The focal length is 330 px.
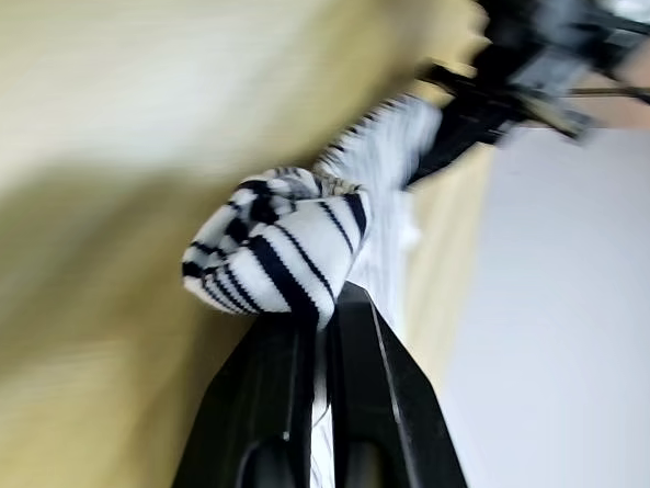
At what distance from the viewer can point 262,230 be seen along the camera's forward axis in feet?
0.226

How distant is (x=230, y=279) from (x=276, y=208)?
2.3 centimetres

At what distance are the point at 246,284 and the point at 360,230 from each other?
0.030 m

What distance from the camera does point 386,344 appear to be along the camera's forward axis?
0.063 metres

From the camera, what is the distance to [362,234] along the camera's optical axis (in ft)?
0.269

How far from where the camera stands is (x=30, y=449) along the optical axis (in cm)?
7.3

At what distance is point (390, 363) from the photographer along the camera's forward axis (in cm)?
6.0

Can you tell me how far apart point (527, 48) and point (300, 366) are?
0.748 ft

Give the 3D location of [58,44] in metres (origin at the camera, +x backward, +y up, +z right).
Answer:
(-0.073, 0.042, -0.056)

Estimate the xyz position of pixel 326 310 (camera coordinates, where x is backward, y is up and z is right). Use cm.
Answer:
(-6.9, -1.4, 0.0)

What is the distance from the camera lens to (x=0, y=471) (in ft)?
0.224

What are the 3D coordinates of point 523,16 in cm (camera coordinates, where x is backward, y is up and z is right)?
(-18.8, 12.3, 10.8)

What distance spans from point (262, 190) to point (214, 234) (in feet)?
0.057

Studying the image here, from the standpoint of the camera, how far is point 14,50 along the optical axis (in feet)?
0.218

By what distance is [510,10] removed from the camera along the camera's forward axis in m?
0.192

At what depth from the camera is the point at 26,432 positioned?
0.238 feet

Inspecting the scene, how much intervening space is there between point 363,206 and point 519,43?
18.9 centimetres
